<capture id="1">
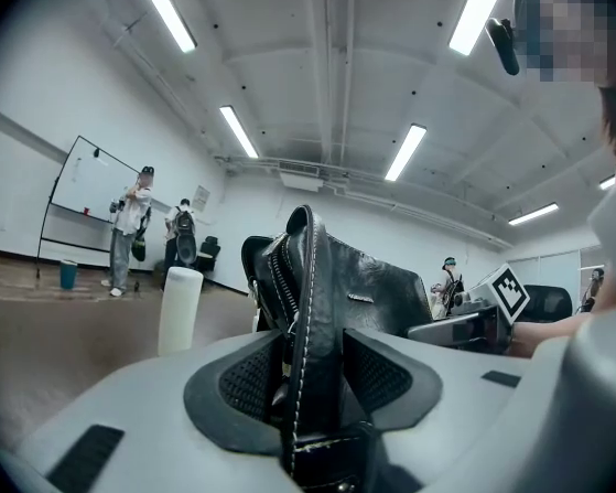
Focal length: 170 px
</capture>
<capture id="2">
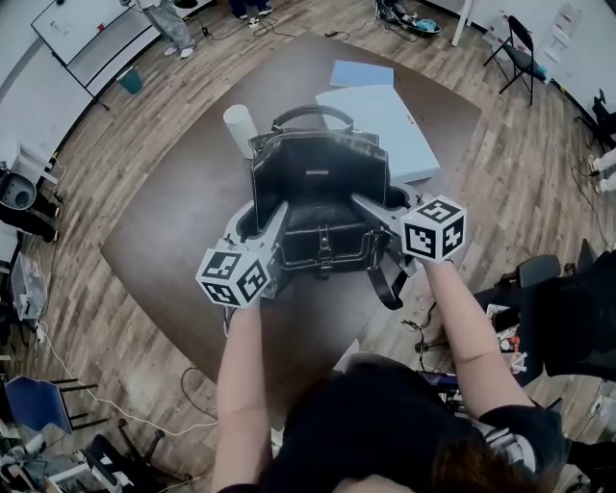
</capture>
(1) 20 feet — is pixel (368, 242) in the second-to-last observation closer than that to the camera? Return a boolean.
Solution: true
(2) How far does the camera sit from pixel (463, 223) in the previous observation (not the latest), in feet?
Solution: Pixel (463, 223) in the previous observation (not the latest) sits about 10.8 feet away.
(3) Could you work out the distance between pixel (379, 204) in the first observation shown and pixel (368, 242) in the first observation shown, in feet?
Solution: I get 3.0 feet.
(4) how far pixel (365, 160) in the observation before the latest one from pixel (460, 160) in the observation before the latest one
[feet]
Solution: ~6.6 feet
